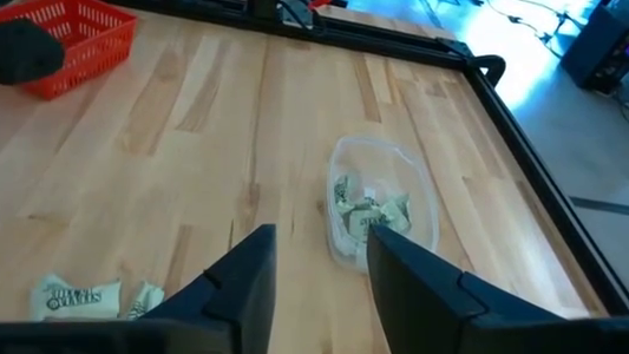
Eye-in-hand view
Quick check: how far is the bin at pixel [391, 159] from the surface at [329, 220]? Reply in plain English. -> Looks like 13.9 cm.
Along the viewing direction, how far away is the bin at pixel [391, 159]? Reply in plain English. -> The camera is 46.1 cm from the bin at pixel [391, 159].
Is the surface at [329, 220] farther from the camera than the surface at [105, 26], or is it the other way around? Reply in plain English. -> I think the surface at [105, 26].
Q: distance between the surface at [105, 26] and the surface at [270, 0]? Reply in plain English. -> Just about 25.0 cm.
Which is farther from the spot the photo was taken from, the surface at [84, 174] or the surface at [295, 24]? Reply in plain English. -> The surface at [295, 24] is more distant.
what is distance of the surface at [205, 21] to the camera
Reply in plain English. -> Approximately 60.7 cm.
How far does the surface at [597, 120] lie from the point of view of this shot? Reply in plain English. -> It's 273.4 cm away.
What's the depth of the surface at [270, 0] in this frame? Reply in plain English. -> Roughly 60.5 cm.
